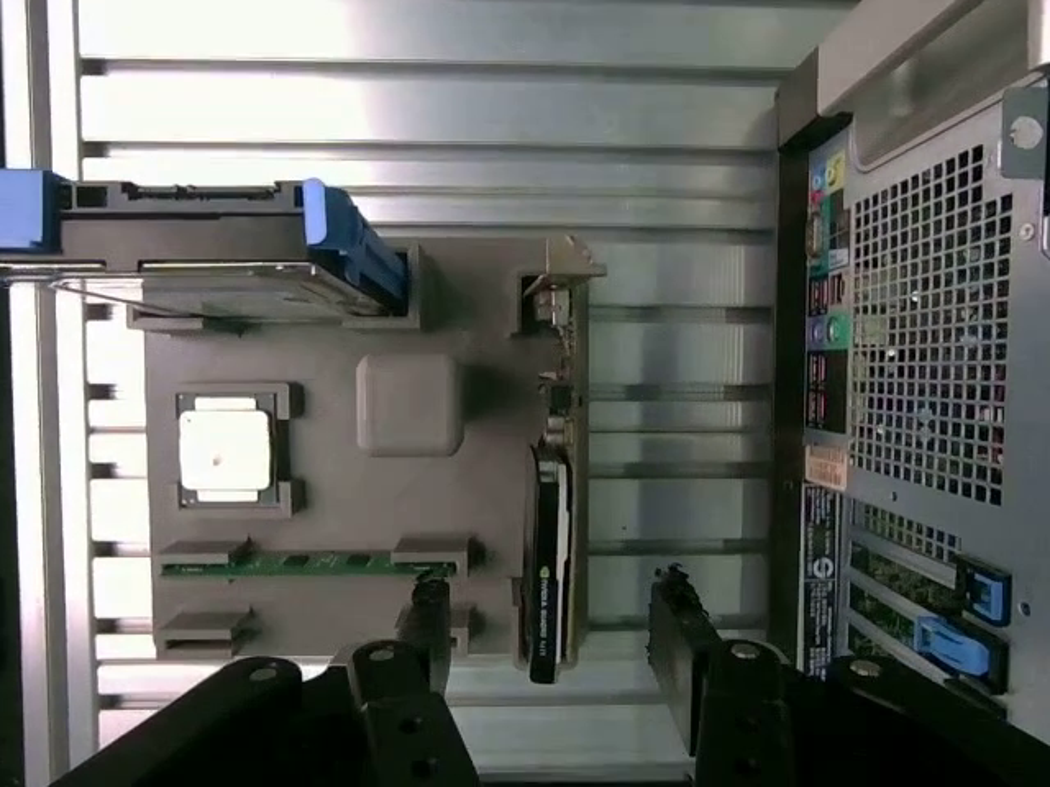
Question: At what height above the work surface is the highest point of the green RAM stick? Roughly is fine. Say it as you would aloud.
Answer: Thirty millimetres

